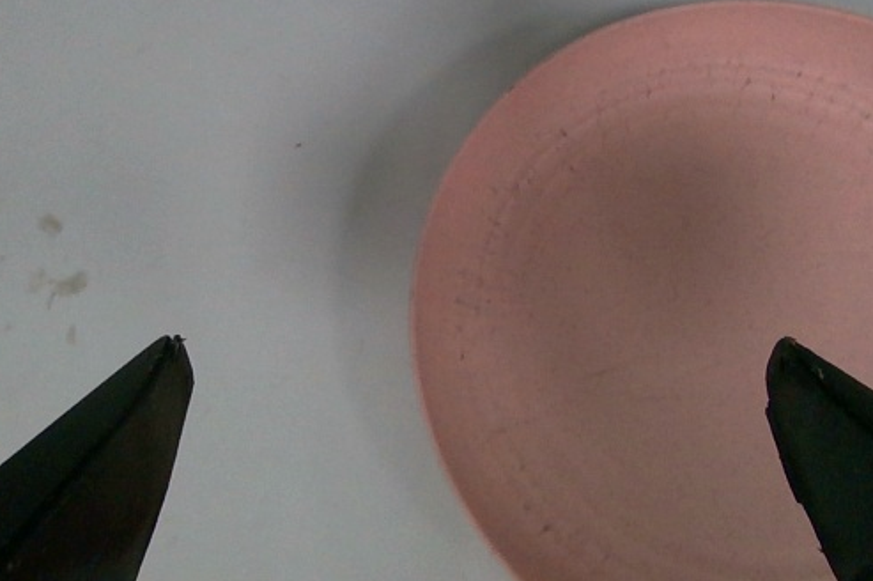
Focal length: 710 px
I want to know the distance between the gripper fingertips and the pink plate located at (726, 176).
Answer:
194 millimeters.
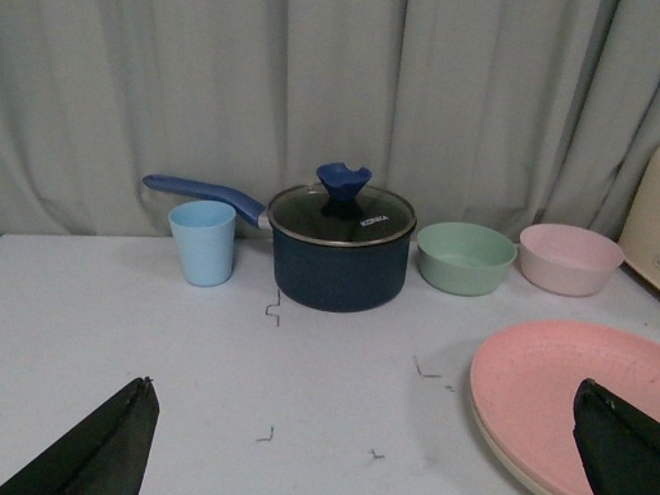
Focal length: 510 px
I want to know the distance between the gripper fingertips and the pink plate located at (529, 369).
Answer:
425 millimeters.
